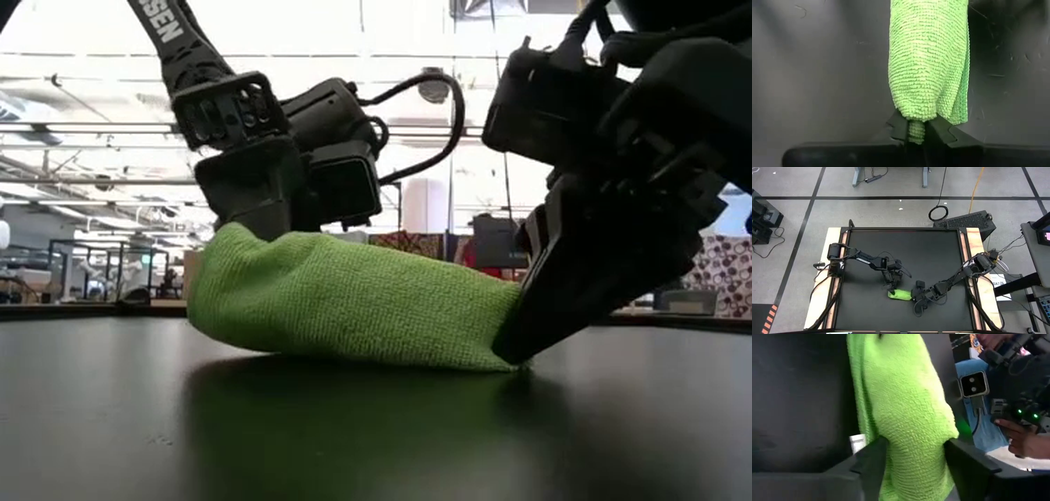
what is distance of the towel at x=906, y=413 to the camera
(Unit: cm) Round it. Return JSON.
=> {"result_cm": 10}
How should the TCP move vertically in its camera image, up or down, to point straight at the towel at x=906, y=413? Return JSON.
=> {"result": "up"}
